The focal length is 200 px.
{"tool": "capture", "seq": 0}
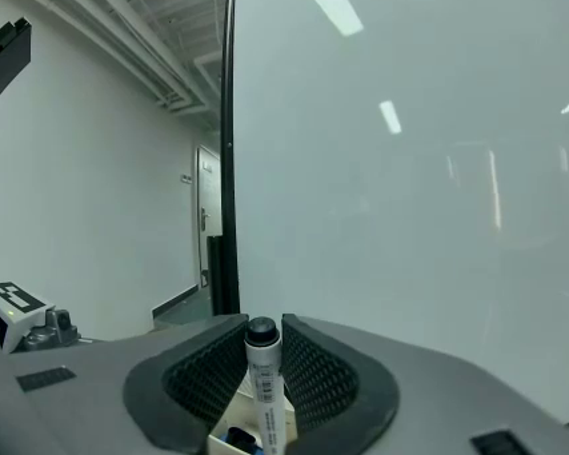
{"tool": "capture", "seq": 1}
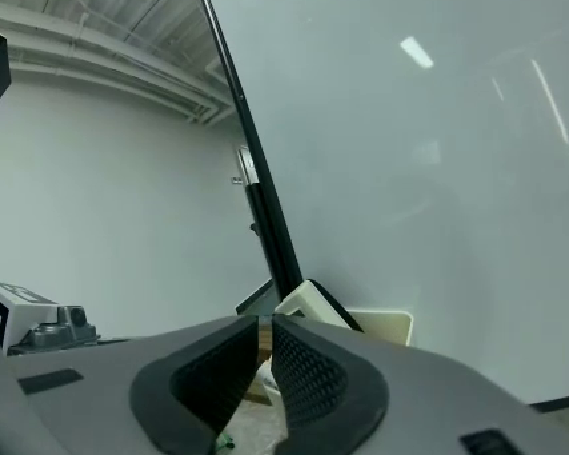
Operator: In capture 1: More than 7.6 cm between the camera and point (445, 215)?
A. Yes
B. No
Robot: A
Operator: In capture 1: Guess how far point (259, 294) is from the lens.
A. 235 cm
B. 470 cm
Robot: A
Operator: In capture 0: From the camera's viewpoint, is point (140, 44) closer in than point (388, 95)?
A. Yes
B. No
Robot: B
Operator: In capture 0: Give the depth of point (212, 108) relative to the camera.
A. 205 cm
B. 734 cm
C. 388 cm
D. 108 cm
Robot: A
